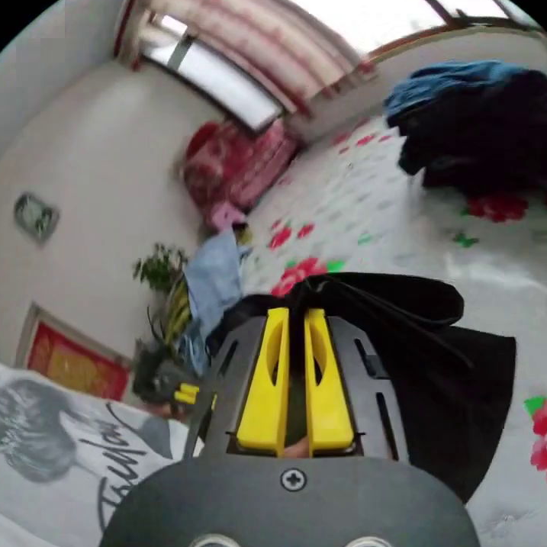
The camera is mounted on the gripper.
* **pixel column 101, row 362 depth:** 1.75 meters
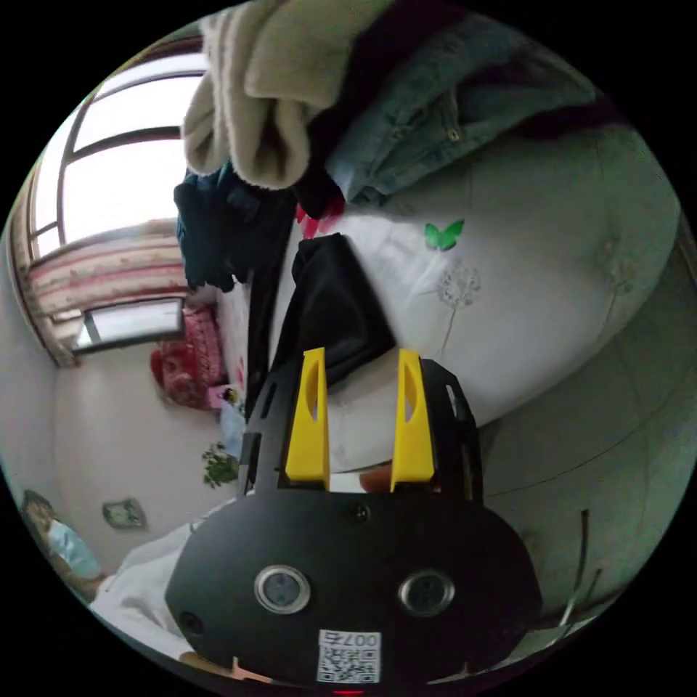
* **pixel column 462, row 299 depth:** 0.15 meters
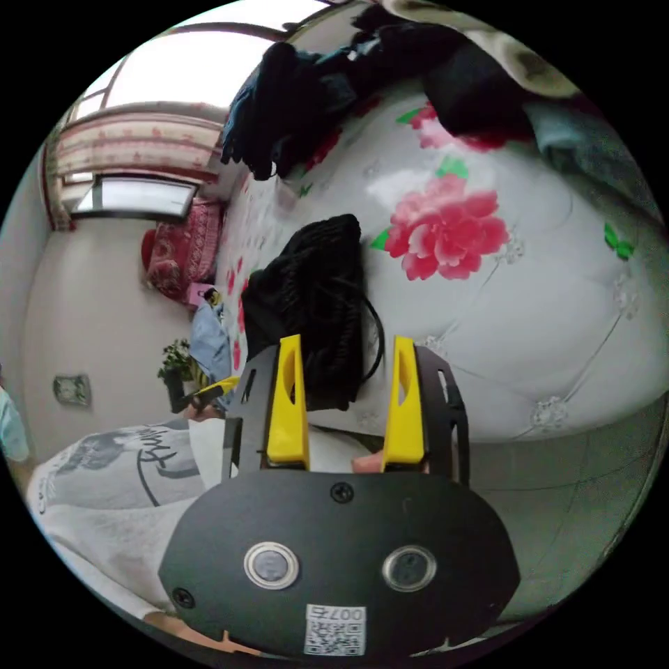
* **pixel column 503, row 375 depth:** 0.13 meters
